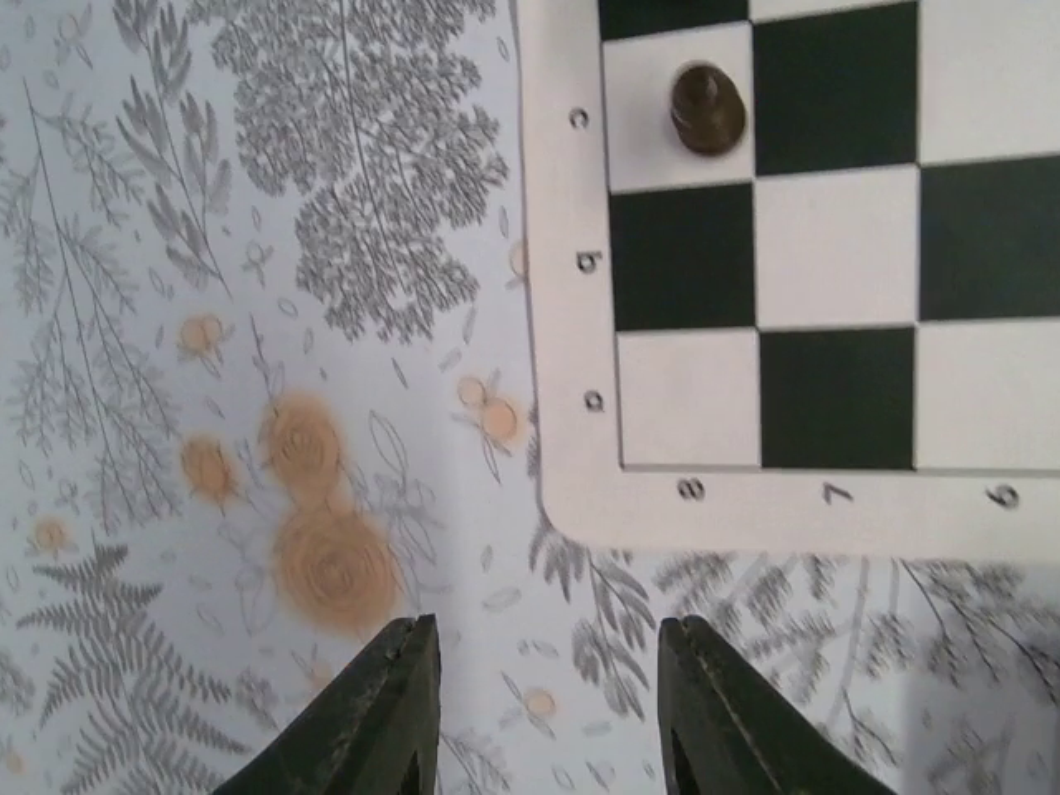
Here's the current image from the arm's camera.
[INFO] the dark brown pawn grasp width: 16 mm.
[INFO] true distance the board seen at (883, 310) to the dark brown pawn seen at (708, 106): 66 mm.
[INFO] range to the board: 174 mm.
